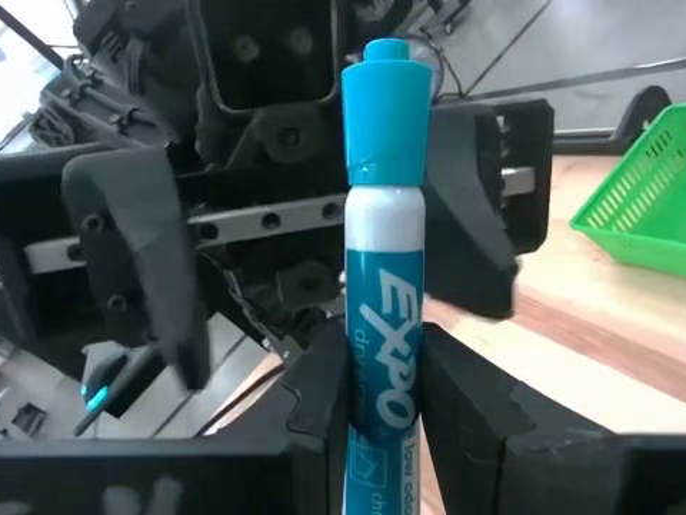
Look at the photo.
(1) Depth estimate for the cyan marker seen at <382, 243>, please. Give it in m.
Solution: ~0.087 metres
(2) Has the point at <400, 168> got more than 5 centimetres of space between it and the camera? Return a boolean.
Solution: true
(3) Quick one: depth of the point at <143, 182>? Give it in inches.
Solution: ~4.9 inches
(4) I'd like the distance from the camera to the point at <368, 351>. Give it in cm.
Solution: ~9.1 centimetres
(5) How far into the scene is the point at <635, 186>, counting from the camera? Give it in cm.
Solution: ~41.7 centimetres
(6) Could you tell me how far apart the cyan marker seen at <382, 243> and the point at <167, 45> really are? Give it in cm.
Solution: ~16.3 centimetres
